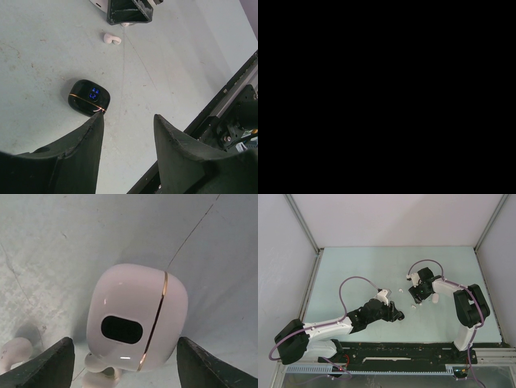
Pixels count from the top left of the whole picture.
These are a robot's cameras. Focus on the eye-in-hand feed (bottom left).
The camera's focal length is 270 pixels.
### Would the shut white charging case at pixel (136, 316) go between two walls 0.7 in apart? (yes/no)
no

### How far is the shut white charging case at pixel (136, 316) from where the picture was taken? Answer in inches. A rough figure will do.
5 in or so.

